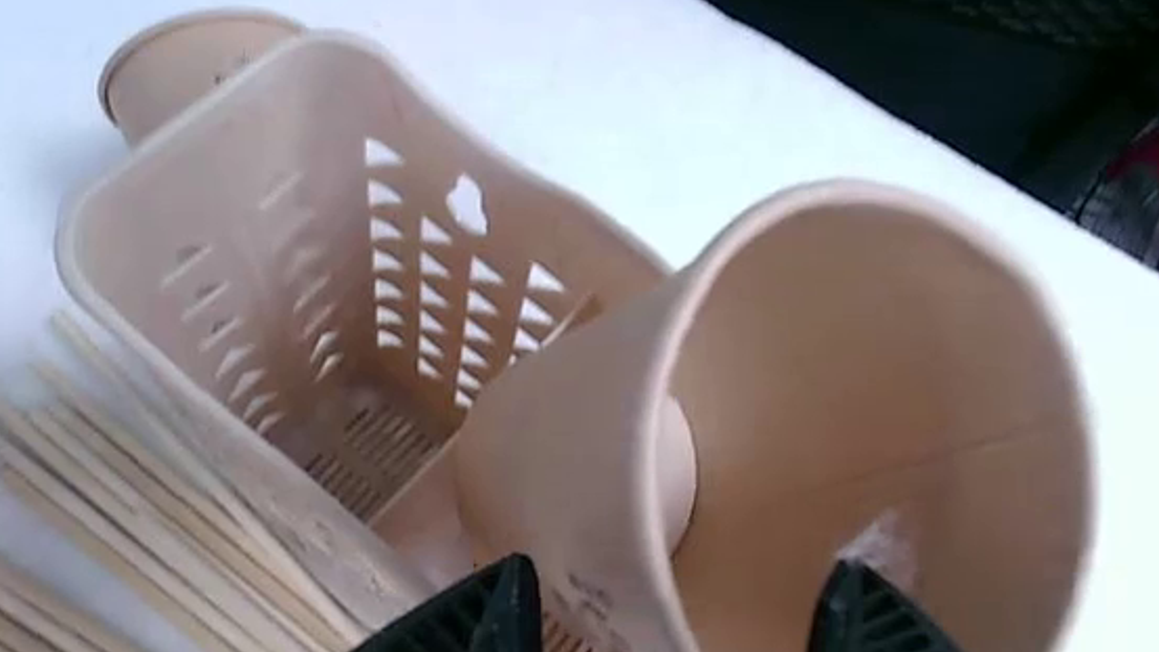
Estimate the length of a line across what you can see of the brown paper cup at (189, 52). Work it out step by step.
Physical size ≈ 5.6 cm
Opposite edges: (106, 109), (250, 11)
Size in pixels = √((250 - 106)² + (109 - 11)²) = 174 px
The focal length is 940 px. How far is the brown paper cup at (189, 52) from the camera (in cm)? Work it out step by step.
Depth = focal length · physical size / size in pixels = 940 · 5.6 / 174 = 30.3 cm
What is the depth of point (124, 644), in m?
0.29
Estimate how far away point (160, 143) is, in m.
0.17
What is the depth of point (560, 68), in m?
0.38
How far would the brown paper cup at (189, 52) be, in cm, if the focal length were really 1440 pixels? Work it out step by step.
Depth = focal length · physical size / size in pixels = 1440 · 5.6 / 174 = 46.3 cm
